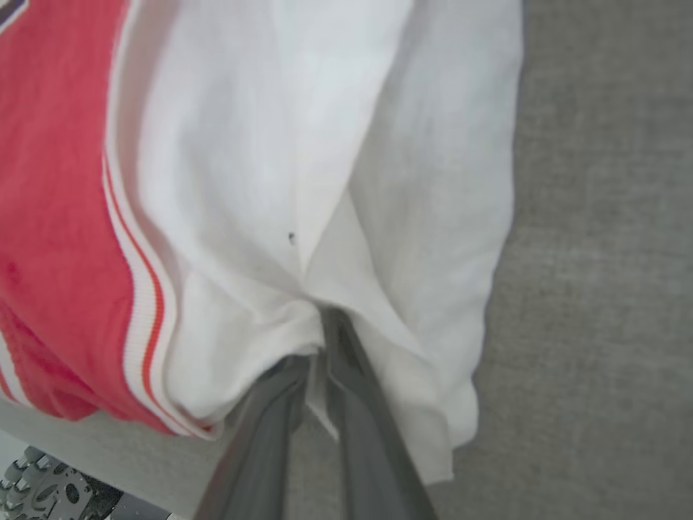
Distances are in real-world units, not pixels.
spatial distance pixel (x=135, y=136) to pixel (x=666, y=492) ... 14 cm
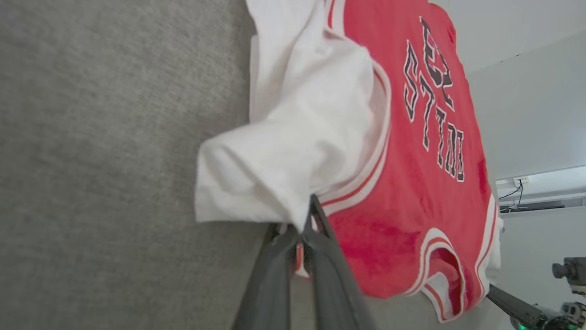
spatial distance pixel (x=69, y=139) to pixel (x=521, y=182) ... 178 cm
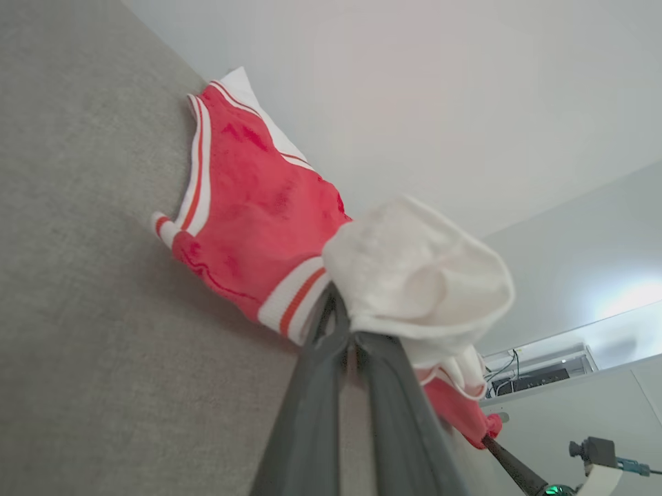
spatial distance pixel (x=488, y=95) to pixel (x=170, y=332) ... 53 cm
